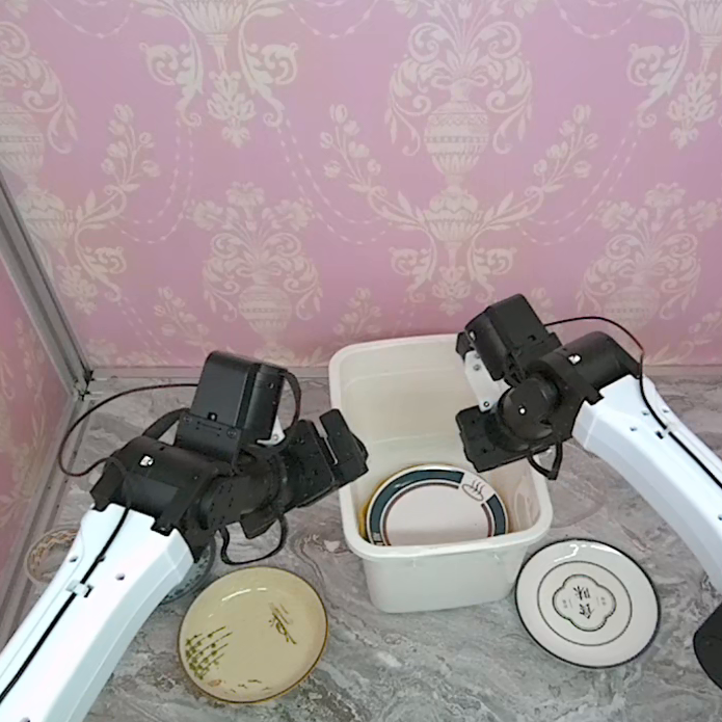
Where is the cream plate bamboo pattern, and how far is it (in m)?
(248, 634), 0.946 m
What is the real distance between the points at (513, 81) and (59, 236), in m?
0.649
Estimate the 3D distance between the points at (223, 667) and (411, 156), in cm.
67.4
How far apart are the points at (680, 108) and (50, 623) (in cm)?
88.9
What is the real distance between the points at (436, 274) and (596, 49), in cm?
36.3
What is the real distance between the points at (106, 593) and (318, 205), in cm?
71.1
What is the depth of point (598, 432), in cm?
61.8
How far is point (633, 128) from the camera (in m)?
0.958
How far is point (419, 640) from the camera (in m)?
0.947
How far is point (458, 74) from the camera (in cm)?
90.5
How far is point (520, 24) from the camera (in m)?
0.862
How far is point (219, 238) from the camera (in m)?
1.082
